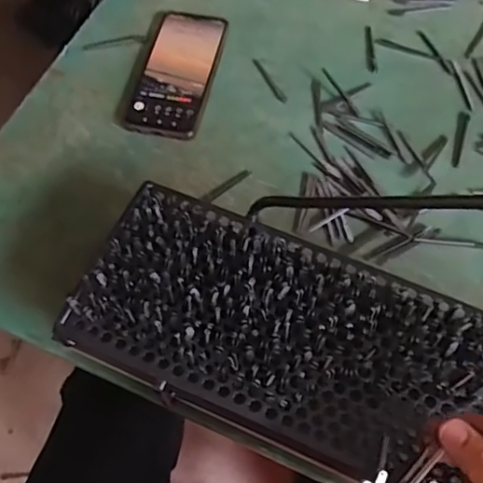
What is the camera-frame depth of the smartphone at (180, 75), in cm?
57.6
